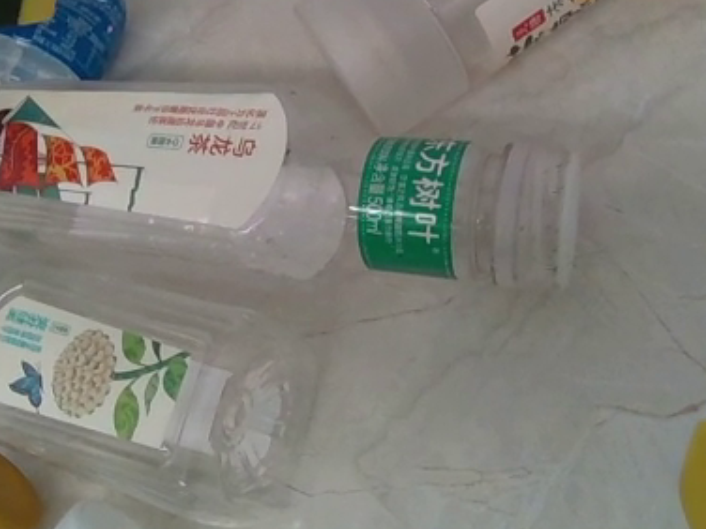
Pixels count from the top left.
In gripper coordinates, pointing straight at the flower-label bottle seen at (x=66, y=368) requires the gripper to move down.
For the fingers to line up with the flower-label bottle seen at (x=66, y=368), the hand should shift 6.9 cm left.
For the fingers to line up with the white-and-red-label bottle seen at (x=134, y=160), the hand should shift 5.3 cm left.
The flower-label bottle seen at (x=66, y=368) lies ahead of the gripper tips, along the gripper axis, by 9.7 cm.
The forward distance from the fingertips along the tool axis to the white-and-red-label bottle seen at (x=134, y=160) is 13.6 cm.
